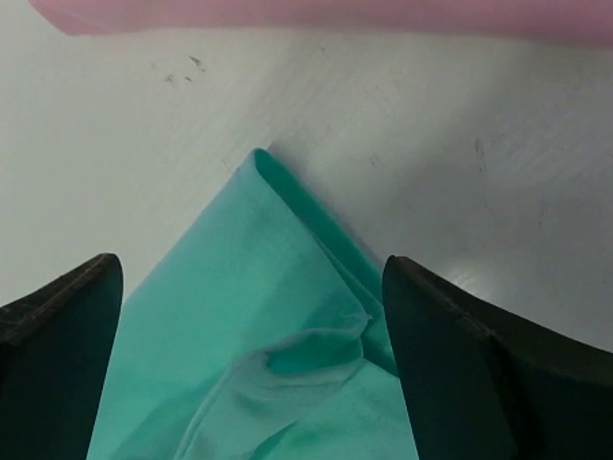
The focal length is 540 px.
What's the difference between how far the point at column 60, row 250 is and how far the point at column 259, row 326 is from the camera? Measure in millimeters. 55 mm.
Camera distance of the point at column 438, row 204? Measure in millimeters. About 182 mm from the camera.
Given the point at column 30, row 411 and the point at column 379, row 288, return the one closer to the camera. Going with the point at column 30, row 411.
